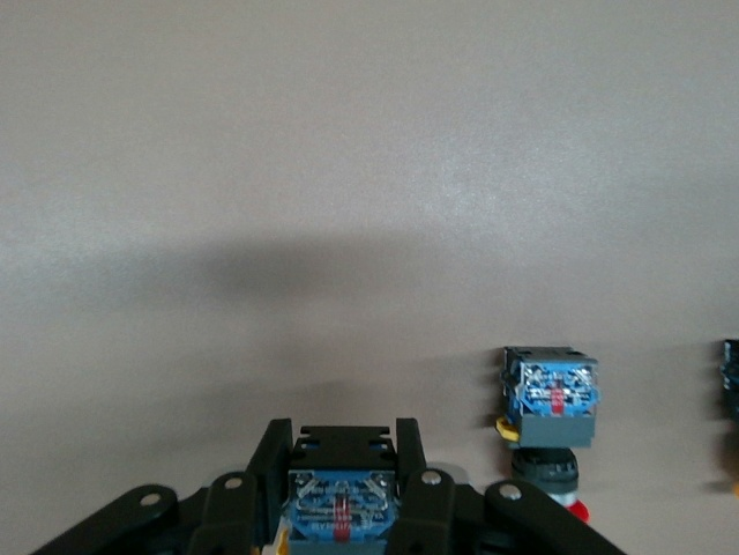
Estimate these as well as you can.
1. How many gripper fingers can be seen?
Two
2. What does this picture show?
A black gripper at the bottom of the view is over a plain grey surface, with small toy-like blocks with blue printed faces between its fingers and off to the right.
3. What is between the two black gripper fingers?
A block with a blue printed face
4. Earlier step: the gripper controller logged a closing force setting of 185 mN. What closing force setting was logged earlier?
The logged closing force setting was 185 mN.
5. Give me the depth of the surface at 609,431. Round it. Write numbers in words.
Nine inches
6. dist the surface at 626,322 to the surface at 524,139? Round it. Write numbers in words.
Four inches
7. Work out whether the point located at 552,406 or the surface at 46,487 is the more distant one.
The surface at 46,487
